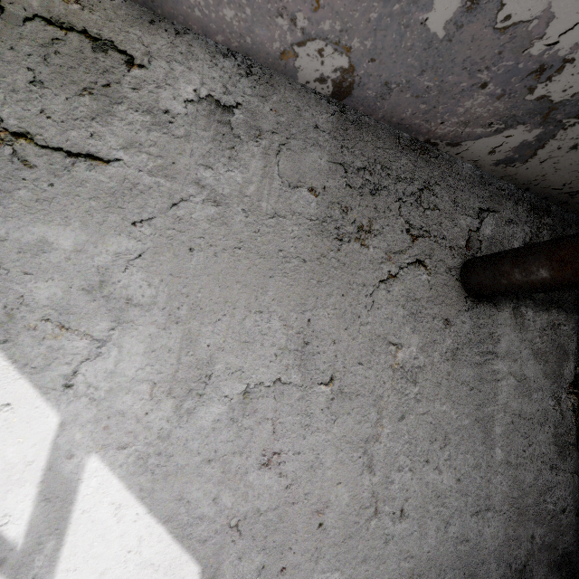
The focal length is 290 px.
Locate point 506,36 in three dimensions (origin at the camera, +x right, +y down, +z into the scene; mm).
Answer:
(2009, -2344, 2684)

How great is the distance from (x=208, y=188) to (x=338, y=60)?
202 centimetres

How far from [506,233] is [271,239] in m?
3.78

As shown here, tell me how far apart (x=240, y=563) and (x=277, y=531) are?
40 centimetres

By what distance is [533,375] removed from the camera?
14.0ft

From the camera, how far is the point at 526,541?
3.84 m

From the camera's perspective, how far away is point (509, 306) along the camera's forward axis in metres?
4.29

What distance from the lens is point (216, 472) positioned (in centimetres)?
268

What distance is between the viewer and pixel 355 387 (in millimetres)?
3268

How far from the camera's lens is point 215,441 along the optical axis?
271 centimetres

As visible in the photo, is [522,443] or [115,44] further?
[522,443]

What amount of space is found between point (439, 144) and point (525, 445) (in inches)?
173

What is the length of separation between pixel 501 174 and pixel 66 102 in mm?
5603

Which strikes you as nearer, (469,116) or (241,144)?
(241,144)

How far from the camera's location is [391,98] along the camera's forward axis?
3510 mm

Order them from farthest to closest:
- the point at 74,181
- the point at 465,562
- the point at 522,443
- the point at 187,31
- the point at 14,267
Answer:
the point at 522,443, the point at 465,562, the point at 187,31, the point at 74,181, the point at 14,267

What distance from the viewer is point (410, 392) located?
3508mm

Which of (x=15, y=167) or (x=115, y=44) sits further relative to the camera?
(x=115, y=44)

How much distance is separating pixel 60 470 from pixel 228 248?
2.31 metres

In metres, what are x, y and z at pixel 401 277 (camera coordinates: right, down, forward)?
(1.42, -0.15, 3.67)

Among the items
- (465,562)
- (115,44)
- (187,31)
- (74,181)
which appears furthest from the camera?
(465,562)

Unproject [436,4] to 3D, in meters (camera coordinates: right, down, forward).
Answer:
(1.29, -2.50, 2.54)

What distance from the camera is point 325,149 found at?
352cm
